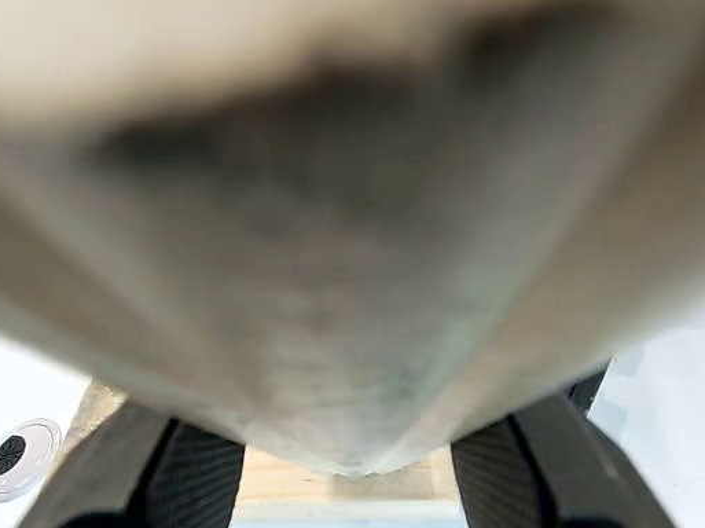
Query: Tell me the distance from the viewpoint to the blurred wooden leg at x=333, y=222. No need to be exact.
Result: 4 cm
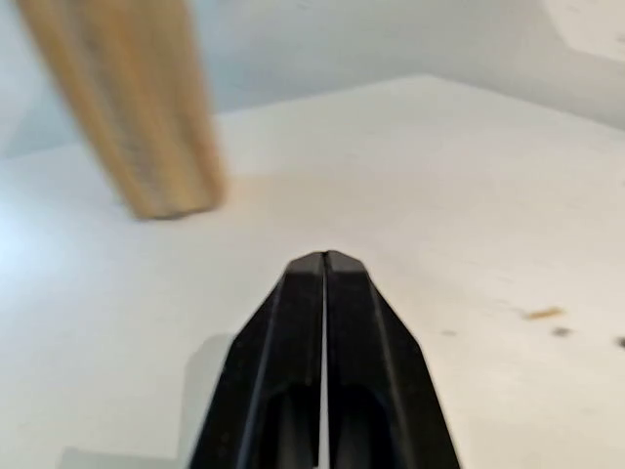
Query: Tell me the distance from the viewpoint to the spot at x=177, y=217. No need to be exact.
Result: 14 cm
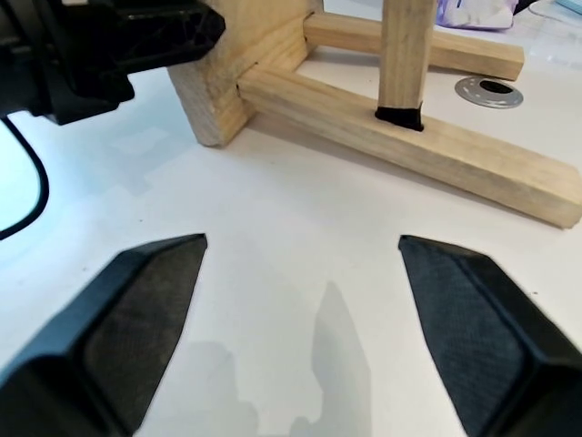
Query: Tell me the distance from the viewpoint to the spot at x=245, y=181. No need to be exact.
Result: 20 cm
